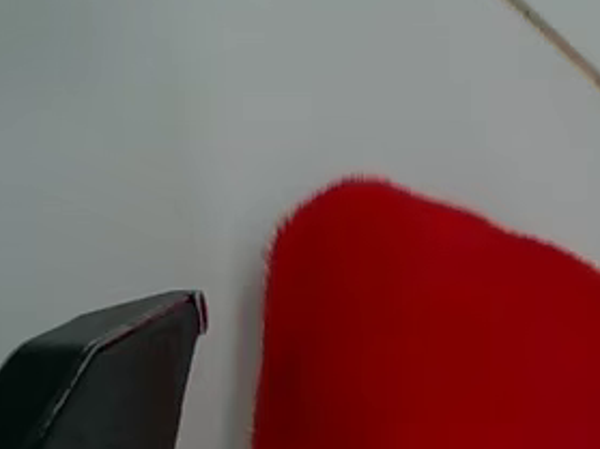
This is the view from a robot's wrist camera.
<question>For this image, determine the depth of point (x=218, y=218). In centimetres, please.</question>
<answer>15.8 centimetres</answer>
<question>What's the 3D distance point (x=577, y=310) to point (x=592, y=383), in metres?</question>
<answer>0.013 metres</answer>
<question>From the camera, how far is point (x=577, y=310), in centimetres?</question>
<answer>12.6 centimetres</answer>
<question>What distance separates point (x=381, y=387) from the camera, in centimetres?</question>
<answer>11.3 centimetres</answer>
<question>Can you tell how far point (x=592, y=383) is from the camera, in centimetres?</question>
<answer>11.8 centimetres</answer>
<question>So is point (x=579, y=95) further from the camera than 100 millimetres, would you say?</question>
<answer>yes</answer>
